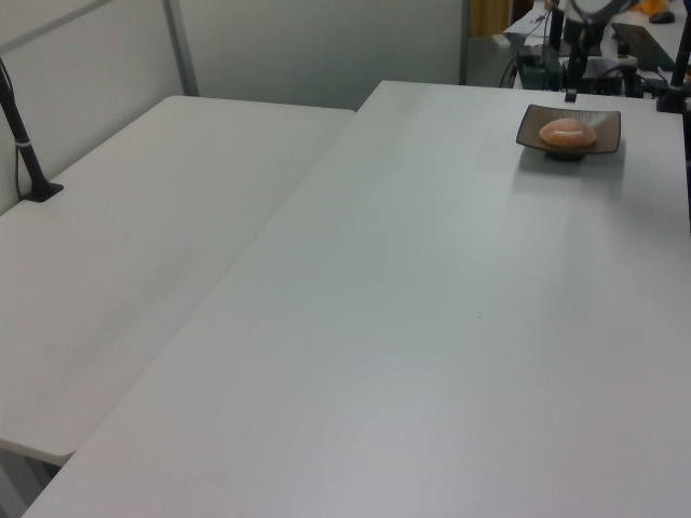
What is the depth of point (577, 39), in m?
1.279
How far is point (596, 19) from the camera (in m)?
1.128
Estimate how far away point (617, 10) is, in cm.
109.0
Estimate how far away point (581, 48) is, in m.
1.287
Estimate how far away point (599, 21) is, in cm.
112.6
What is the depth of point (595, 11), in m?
1.106
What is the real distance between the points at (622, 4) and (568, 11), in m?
0.189
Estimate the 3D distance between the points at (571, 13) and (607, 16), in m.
0.155
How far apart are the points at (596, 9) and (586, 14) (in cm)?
2.3
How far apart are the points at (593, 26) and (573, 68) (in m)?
0.082
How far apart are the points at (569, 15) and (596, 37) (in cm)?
7.0
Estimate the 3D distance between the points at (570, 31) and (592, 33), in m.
0.041
